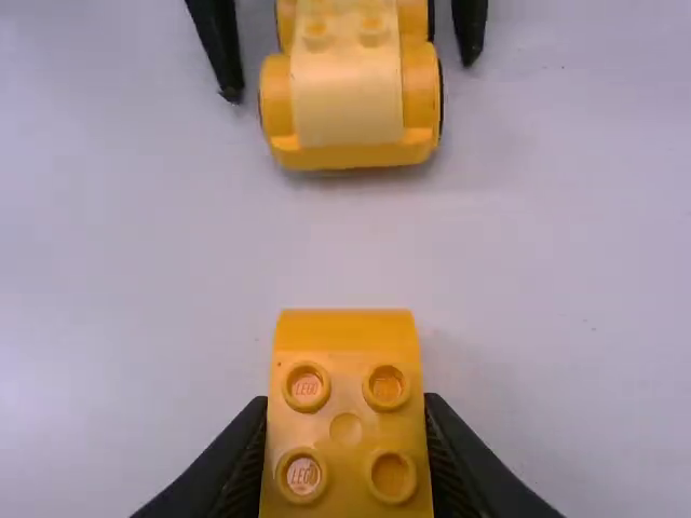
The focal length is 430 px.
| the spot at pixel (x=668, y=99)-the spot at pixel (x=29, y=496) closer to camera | spot at pixel (x=29, y=496) |
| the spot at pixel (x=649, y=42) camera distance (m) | 0.168 |
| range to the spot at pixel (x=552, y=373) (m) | 0.110 |
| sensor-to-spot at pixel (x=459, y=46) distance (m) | 0.162 |
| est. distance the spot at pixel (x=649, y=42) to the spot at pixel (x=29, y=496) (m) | 0.258 |
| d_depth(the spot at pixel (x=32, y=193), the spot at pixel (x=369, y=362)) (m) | 0.071 |
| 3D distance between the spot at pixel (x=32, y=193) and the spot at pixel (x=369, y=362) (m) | 0.152 |
